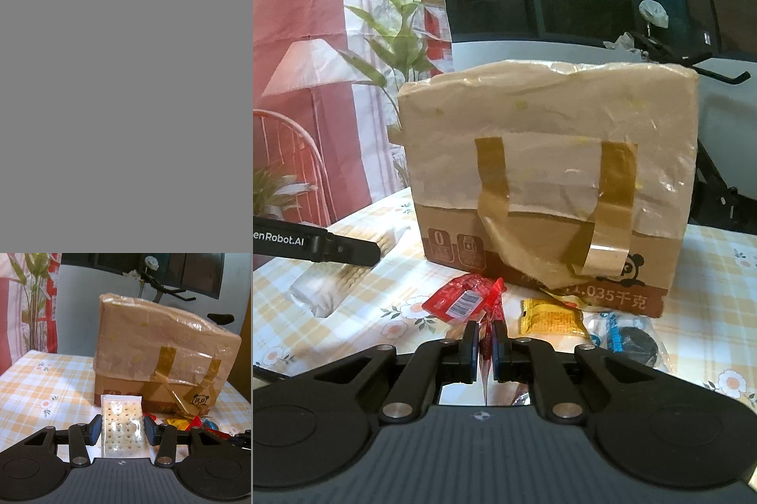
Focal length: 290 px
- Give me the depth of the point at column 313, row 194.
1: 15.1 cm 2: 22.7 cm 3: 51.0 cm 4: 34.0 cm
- 3
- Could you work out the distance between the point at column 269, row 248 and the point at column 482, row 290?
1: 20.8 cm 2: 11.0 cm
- 1
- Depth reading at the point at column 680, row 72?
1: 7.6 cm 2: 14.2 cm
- 2
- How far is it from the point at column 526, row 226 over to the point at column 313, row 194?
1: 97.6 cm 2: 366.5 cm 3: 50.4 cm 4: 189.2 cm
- 3
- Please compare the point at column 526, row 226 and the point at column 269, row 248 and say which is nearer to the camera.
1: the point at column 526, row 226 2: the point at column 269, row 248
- 2
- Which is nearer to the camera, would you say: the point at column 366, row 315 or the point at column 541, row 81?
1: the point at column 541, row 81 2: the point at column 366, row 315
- 1
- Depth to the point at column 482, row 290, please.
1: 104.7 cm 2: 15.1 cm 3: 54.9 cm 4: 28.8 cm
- 4
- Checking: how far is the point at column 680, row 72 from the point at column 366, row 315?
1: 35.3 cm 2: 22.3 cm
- 1
